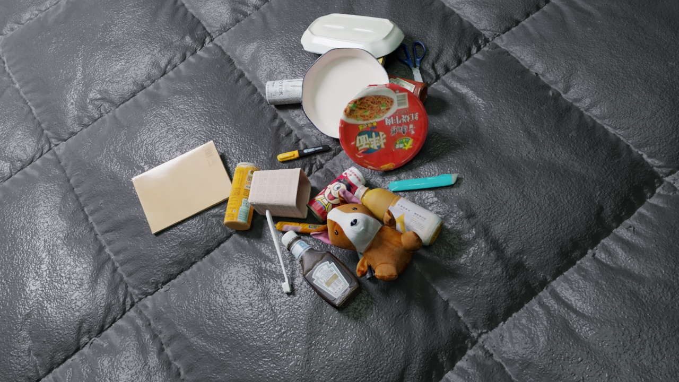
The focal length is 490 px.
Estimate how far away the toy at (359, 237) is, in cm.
95.9
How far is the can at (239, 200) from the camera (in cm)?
108.5
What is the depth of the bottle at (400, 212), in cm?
100.8
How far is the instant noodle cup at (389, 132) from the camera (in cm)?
105.8
